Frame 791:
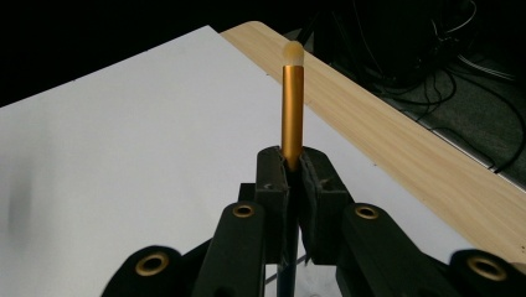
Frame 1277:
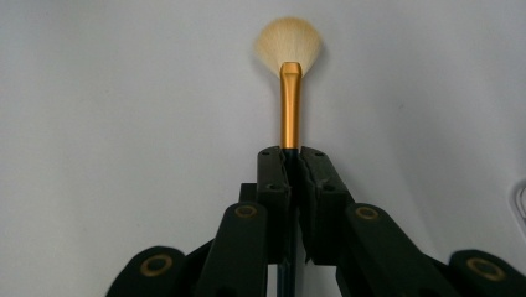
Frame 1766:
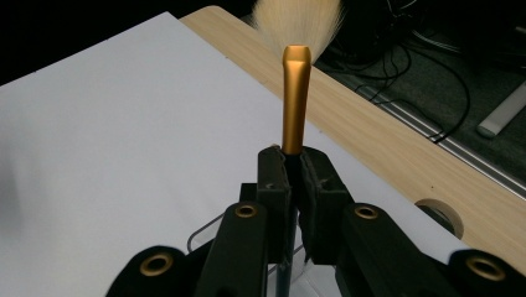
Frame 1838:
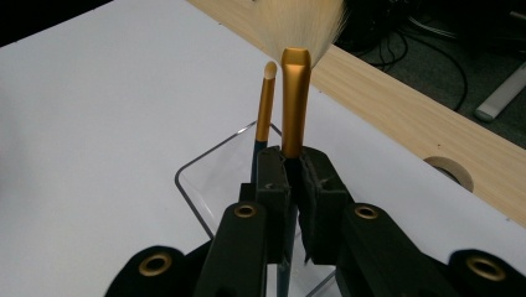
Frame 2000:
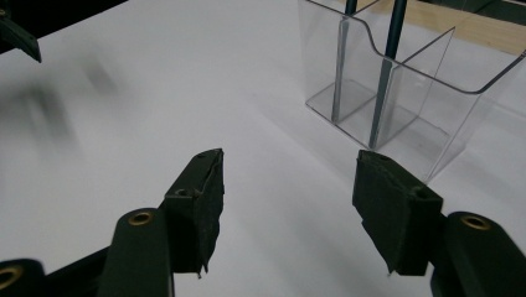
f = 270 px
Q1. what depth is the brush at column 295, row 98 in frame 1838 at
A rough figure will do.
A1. 9 centimetres.

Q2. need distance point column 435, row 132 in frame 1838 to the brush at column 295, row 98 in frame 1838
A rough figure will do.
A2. 27 centimetres.

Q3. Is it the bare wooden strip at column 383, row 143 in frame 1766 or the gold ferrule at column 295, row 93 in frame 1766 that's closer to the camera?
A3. The gold ferrule.

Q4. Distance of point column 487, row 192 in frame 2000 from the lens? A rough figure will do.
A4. 18 centimetres.

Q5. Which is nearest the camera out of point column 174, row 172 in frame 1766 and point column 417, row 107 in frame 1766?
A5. Point column 174, row 172 in frame 1766.

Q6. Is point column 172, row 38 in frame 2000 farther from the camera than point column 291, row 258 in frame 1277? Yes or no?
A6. Yes.

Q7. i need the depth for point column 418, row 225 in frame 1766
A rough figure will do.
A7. 25 centimetres.

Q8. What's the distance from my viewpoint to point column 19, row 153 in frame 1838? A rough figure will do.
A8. 29 centimetres.

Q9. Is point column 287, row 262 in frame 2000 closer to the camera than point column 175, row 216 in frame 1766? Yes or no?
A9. Yes.

